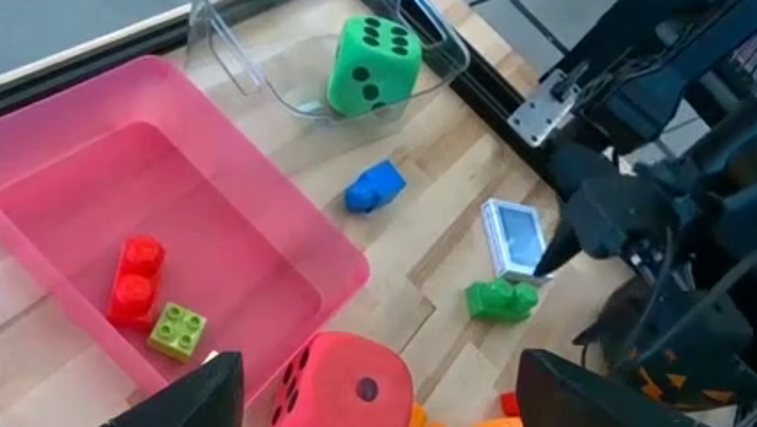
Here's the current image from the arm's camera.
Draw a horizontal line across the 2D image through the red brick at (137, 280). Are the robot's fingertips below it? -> yes
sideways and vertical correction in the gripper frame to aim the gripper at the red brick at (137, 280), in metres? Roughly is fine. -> left: 0.15 metres / down: 0.09 metres
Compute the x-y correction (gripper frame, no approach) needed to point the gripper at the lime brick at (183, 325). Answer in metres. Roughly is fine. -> left: 0.12 metres / down: 0.12 metres
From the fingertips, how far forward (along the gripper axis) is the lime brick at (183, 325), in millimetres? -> roughly 282 millimetres
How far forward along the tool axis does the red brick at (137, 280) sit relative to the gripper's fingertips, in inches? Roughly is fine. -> roughly 11 inches
